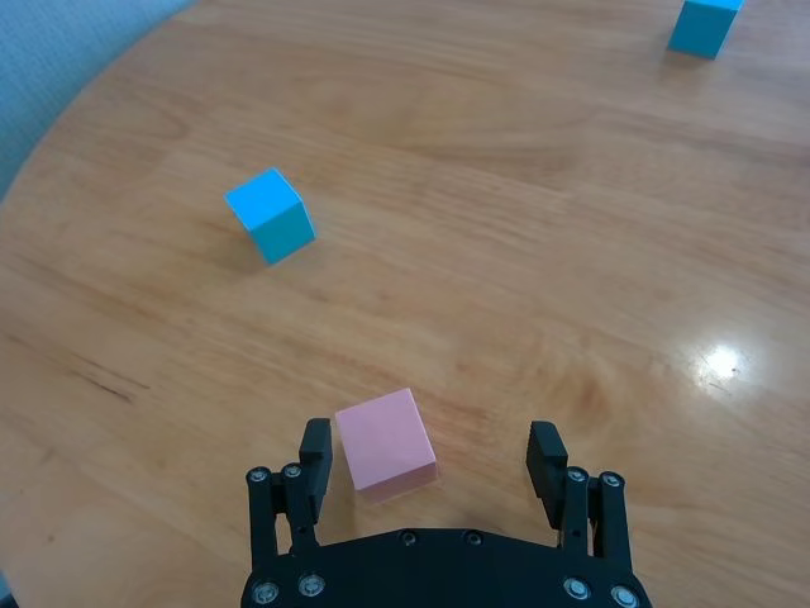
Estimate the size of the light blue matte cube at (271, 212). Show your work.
Physical size: about 4.2 cm
Endpoints: (251, 181), (297, 250)
Size in the image = sqrt((297 - 251)^2 + (250 - 181)^2) = 83 px
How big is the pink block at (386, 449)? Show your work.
Physical size: about 3.7 cm
Endpoints: (369, 401), (402, 492)
Size in the image = sqrt((402 - 369)^2 + (492 - 401)^2) = 97 px
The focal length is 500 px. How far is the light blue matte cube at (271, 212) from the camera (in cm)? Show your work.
Distance from the camera = focal length * physical size / size in the image = 500 * 4.2 / 83 = 25.3 cm
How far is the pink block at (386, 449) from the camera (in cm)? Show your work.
Distance from the camera = focal length * physical size / size in the image = 500 * 3.7 / 97 = 19.1 cm
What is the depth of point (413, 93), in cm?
32.4
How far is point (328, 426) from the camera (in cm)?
17.3
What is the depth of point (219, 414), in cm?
22.4
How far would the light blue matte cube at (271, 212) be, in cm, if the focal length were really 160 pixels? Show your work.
Distance from the camera = focal length * physical size / size in the image = 160 * 4.2 / 83 = 8.1 cm
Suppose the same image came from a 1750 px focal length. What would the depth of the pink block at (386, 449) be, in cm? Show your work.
Distance from the camera = focal length * physical size / size in the image = 1750 * 3.7 / 97 = 66.8 cm
